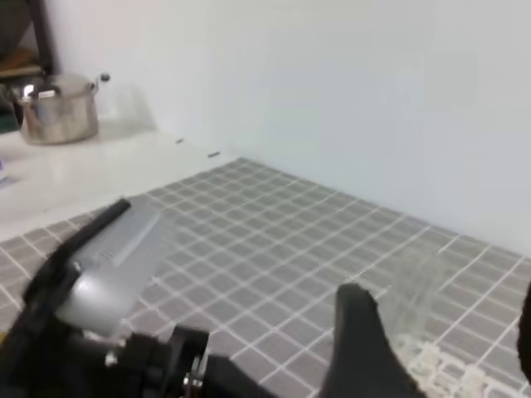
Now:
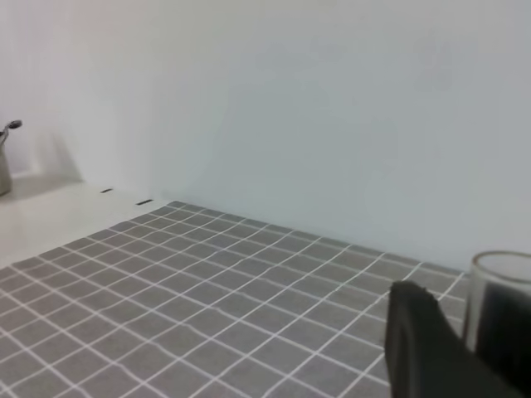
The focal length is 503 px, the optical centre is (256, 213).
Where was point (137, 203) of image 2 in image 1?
[208, 155]
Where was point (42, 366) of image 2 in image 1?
[176, 270]
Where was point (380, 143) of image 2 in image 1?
[413, 135]
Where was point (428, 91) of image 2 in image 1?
[453, 104]
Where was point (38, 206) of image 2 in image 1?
[127, 149]
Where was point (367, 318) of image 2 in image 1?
[390, 259]
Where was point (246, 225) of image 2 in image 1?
[301, 183]
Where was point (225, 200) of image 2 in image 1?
[283, 161]
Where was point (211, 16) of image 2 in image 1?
[291, 18]
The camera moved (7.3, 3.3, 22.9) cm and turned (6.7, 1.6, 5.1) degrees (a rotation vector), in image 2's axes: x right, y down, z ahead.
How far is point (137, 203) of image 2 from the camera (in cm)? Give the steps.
Match in image 1: (208, 155)
Lens distortion: small
Corrected for the turn = (208, 155) rotated by (-6.7, -1.6, -5.1) degrees = (192, 219)
Shift in x = 192 - 137 = 55 px
Pixels from centre = 192 - 256 = -64 px
Depth = (focal length × move right - pixels from centre × move ahead) / shift = (503 × 7.3 - (-64) × 22.9) / 55 = (3671.9 - (-1465.6)) / 55 = 5137.5 / 55 = 93.4 cm
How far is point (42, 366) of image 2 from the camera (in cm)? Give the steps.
Match in image 1: (176, 270)
Lens distortion: small
Corrected for the turn = (176, 270) rotated by (-6.7, -1.6, -5.1) degrees = (168, 339)
Shift in x = 168 - 42 = 126 px
Pixels from centre = 168 - 256 = -88 px
Depth = (focal length × move right - pixels from centre × move ahead) / shift = (503 × 7.3 - (-88) × 22.9) / 126 = (3671.9 - (-2015.2)) / 126 = 5687.1 / 126 = 45.1 cm
